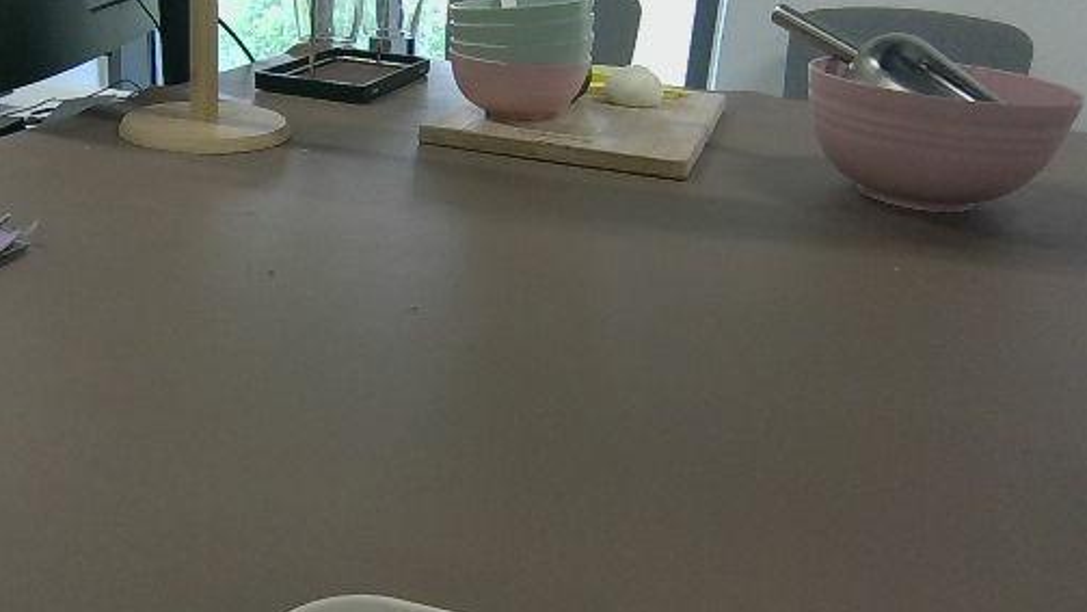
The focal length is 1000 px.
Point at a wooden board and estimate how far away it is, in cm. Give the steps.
Pixel: (658, 143)
Opposite edges: (420, 135), (707, 135)
Size in pixels = 707 − 420 = 287 px
Actual size ≈ 25.9 cm
Distance = focal length × actual size / size in pixels = 1000 × 25.9 / 287 = 90.2 cm
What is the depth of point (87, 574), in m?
0.328
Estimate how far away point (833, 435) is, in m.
0.438
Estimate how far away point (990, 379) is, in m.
0.499
